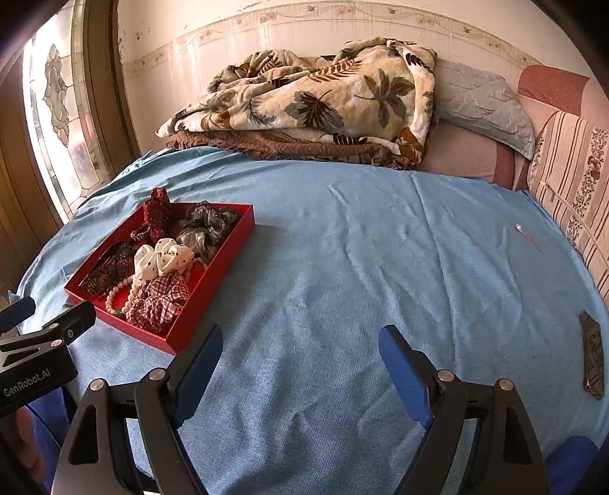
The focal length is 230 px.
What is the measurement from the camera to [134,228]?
0.354 metres

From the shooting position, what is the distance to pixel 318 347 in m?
0.208

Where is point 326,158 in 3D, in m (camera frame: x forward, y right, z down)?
(0.568, 0.067, -0.274)

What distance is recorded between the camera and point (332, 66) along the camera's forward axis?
18.66 inches

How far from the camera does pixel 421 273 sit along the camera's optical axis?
275 mm

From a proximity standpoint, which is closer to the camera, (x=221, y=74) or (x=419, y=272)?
(x=419, y=272)

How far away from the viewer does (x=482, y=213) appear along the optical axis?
0.372 meters

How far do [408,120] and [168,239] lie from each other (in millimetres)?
593

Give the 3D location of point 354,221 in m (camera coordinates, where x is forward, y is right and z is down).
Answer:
(0.362, 0.087, -0.066)

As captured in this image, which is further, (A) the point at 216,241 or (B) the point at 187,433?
(A) the point at 216,241

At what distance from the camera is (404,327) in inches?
8.64

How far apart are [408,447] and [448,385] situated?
0.423 ft

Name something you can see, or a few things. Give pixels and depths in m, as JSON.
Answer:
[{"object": "brown blanket", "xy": [274, 146], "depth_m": 0.574}, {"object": "leaf-patterned quilt", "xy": [323, 98], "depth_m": 0.460}]

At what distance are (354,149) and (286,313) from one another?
0.478m

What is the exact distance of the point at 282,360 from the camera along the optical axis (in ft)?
0.653

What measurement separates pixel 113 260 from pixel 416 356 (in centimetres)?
35.7

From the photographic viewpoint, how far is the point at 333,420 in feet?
0.511

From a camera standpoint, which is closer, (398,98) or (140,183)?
(398,98)
